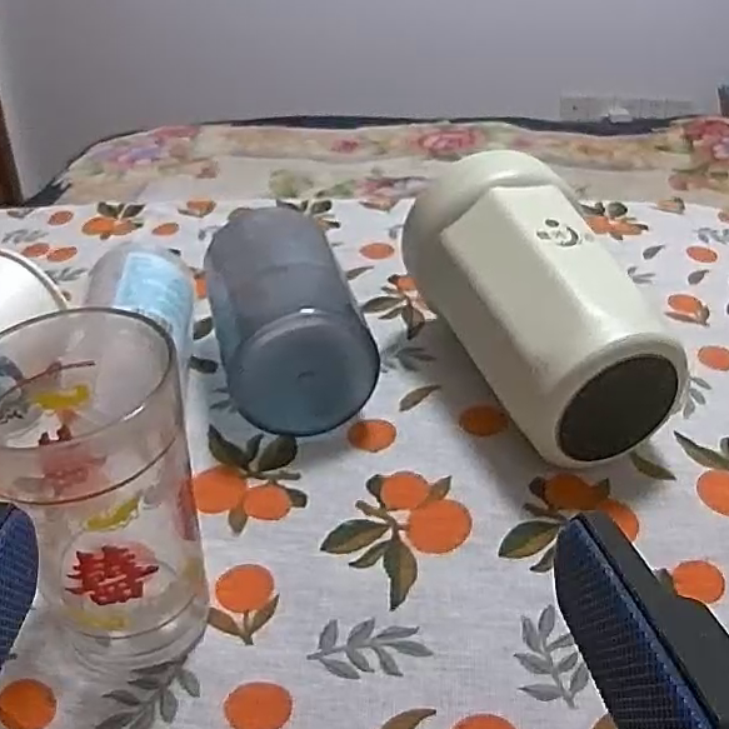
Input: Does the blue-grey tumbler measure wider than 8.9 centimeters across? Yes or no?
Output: no
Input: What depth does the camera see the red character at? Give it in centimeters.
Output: about 20.1 centimeters
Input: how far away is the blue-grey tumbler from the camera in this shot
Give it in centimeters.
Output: about 30.1 centimeters
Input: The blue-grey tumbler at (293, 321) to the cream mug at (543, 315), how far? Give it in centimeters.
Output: about 9.7 centimeters
